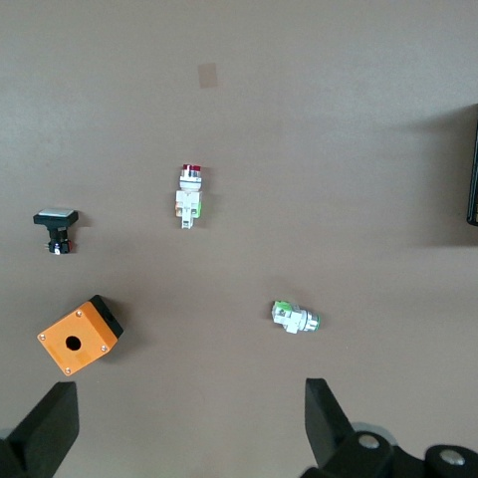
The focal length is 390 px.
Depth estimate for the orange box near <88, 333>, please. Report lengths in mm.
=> roughly 517 mm
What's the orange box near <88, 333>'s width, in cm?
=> roughly 9.7 cm
